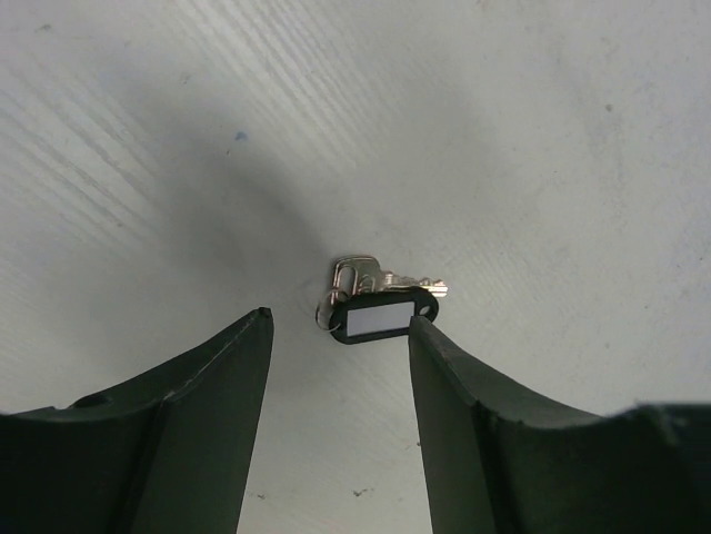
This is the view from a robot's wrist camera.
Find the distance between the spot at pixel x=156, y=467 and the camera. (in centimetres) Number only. 6.5
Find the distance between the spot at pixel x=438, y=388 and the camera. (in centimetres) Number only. 9.4
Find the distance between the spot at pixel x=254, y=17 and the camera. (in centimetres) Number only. 13.5
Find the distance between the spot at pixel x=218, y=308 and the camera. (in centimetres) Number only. 16.6
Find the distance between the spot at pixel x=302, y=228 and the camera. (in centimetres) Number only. 16.4
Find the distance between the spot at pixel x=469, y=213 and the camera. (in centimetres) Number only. 18.2
